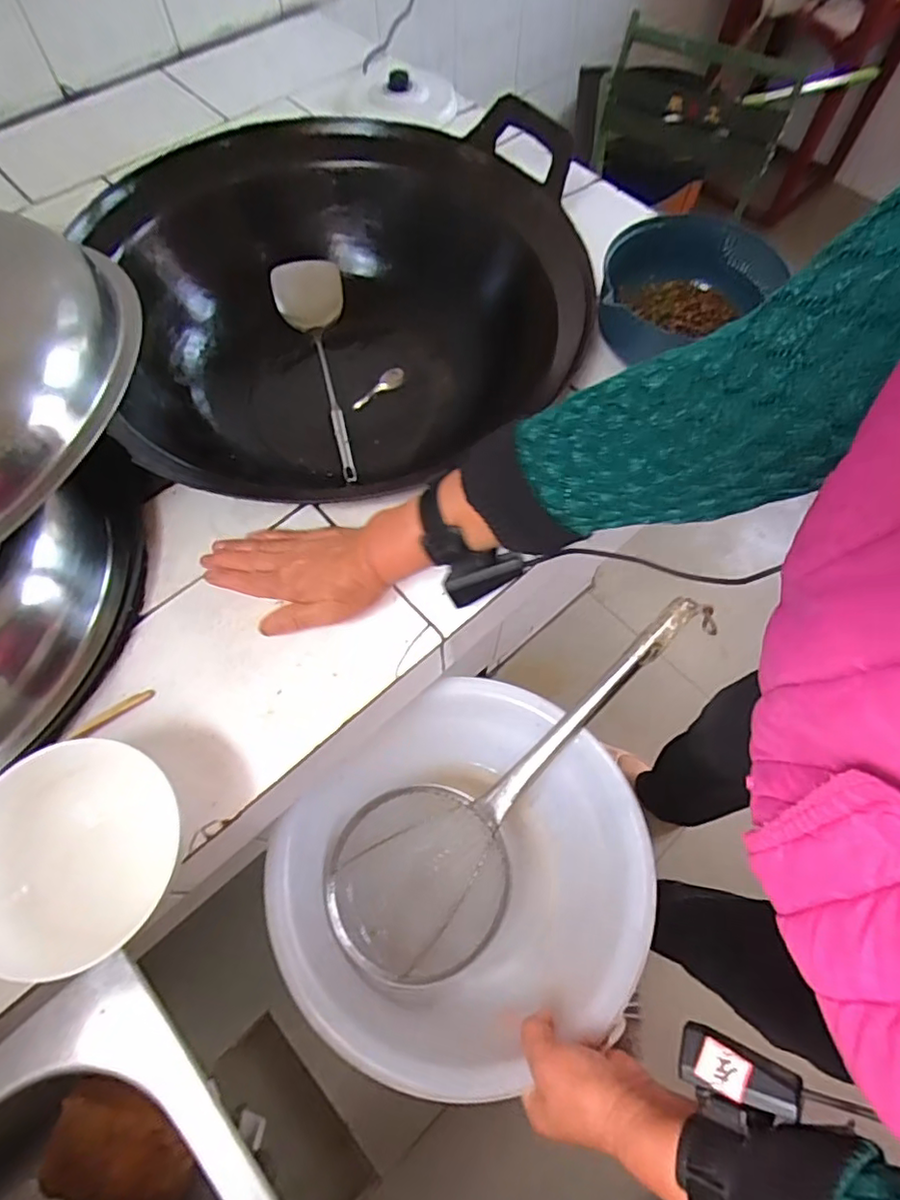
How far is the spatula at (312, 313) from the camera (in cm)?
79.9
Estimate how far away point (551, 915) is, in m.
0.504
